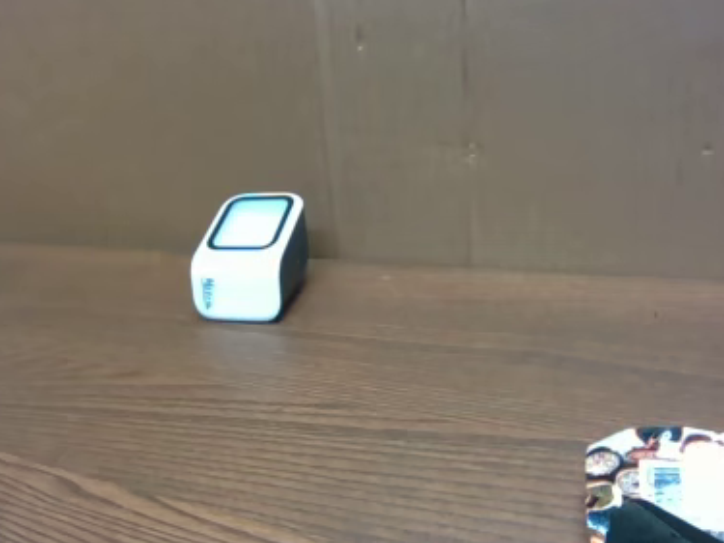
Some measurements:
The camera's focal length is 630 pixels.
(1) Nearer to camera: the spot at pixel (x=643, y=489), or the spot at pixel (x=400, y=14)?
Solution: spot at pixel (x=643, y=489)
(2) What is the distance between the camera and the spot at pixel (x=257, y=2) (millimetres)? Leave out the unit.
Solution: 622
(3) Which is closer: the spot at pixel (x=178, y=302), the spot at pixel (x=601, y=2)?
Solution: spot at pixel (x=601, y=2)
